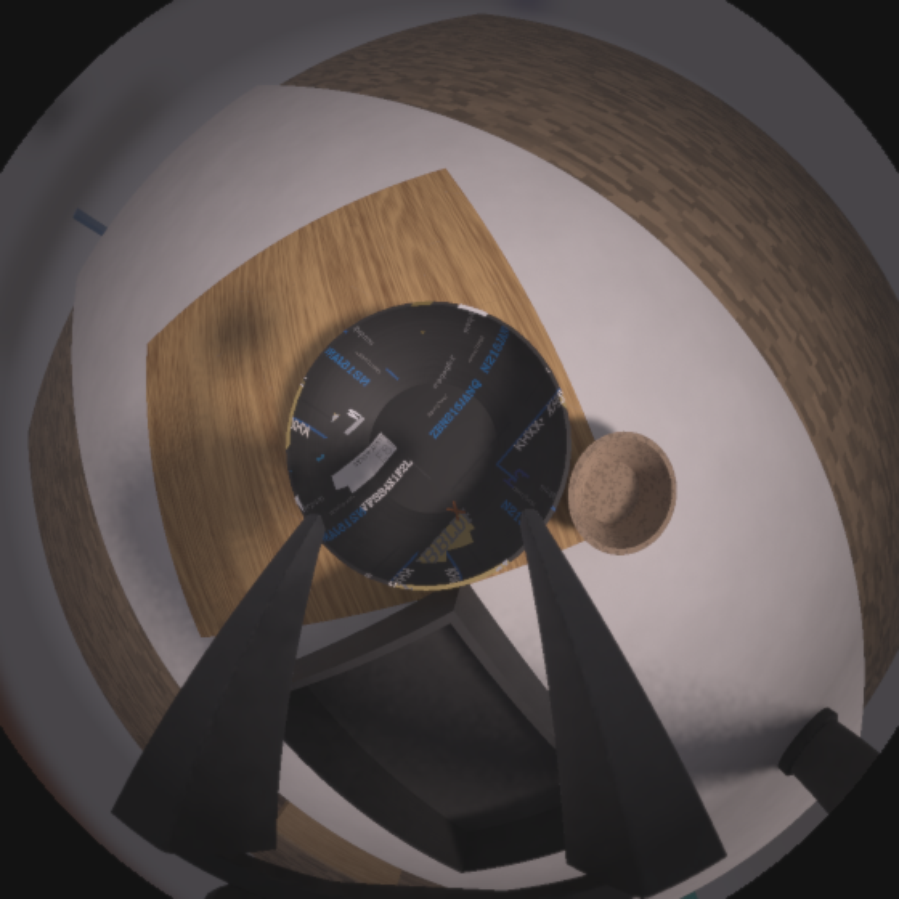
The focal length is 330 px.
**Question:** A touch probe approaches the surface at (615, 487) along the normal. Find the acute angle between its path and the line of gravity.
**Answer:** 0 deg

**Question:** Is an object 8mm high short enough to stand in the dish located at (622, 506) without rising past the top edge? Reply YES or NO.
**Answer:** YES

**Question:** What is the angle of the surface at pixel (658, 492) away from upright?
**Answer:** 29 deg

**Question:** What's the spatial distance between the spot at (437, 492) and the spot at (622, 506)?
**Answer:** 95mm

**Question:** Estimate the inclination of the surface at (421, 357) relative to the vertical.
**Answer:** 46 deg

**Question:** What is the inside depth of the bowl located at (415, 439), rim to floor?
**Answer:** 35mm

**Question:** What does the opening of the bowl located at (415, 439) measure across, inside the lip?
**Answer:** 119mm

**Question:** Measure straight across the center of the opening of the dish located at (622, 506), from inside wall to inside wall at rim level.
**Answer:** 51mm

